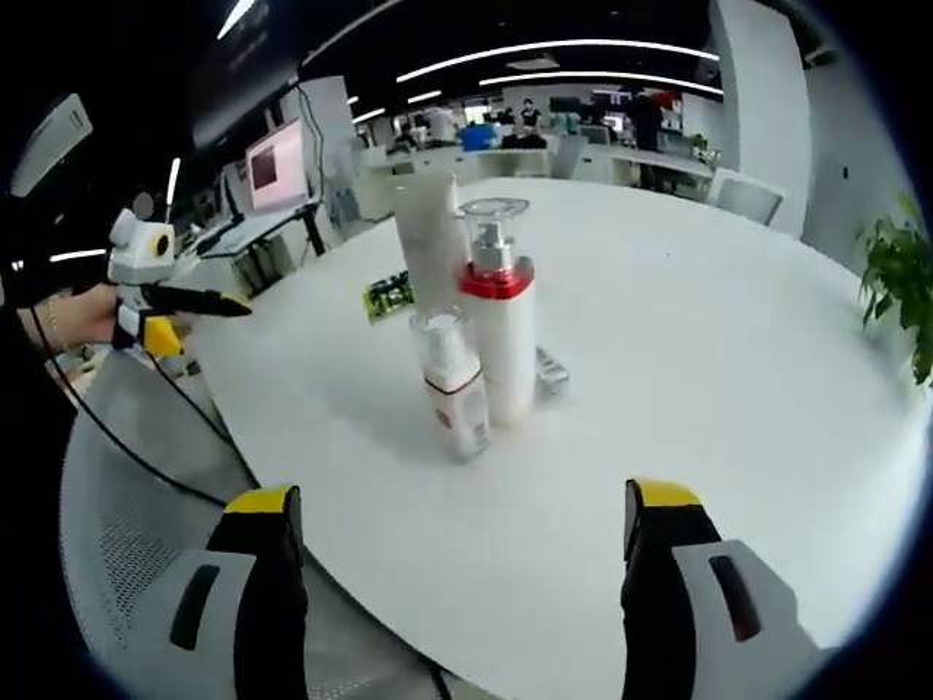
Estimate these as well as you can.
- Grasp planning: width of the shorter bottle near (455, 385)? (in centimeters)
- approximately 3.3 cm
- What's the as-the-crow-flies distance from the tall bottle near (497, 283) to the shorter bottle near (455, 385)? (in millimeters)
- approximately 61 mm
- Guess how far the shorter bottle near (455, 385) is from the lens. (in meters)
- approximately 0.171 m
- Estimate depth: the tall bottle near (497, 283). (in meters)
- approximately 0.168 m
